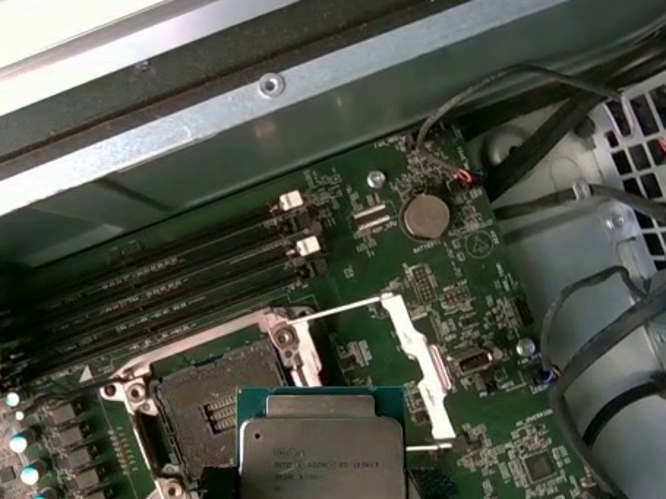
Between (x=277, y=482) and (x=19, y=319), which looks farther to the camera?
(x=19, y=319)

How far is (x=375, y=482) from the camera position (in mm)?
142

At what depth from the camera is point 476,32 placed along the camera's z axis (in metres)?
0.117

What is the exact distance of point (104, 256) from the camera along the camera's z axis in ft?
0.835

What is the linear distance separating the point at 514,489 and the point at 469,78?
180 mm

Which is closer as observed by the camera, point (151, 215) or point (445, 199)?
point (151, 215)

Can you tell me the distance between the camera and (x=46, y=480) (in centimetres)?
25.1

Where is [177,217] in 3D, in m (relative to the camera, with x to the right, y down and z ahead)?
(-0.070, -0.015, 0.257)

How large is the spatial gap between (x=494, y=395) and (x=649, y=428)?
0.249 ft

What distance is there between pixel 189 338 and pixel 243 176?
0.258 feet

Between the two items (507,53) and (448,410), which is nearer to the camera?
(507,53)

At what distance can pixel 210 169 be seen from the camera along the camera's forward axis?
7.53 inches

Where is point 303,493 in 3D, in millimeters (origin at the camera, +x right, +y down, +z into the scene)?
(-7, 60, 142)

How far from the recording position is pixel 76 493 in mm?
251

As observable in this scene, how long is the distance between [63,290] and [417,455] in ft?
0.579

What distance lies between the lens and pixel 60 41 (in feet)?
0.899

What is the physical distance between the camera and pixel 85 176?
11.2cm

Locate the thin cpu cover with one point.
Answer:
[428, 370]
